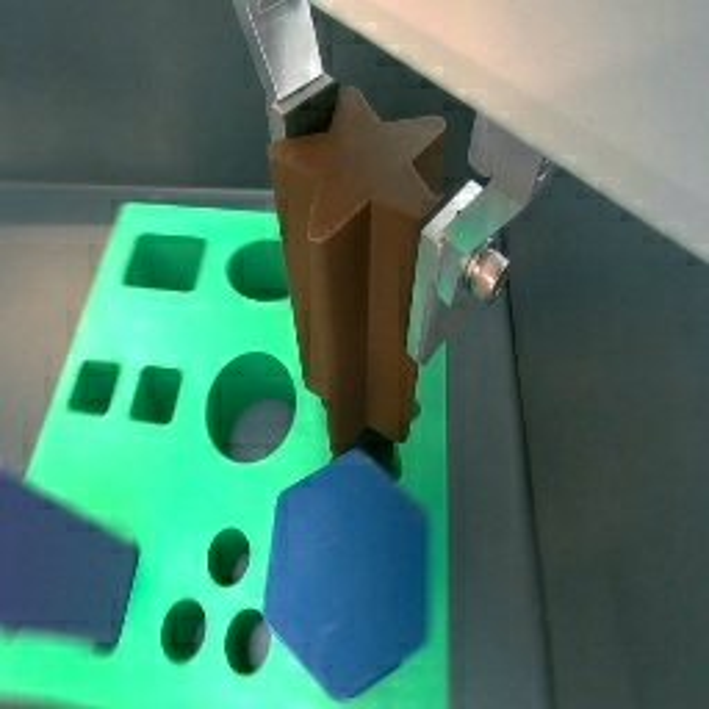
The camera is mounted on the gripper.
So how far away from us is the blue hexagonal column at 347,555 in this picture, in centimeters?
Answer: 11.9
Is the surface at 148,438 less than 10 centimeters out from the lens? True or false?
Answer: false
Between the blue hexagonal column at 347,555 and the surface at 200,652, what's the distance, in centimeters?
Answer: 12.7
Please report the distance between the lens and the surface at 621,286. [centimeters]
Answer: 26.0
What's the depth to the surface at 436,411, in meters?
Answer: 0.247
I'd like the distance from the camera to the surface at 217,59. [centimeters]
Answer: 31.6
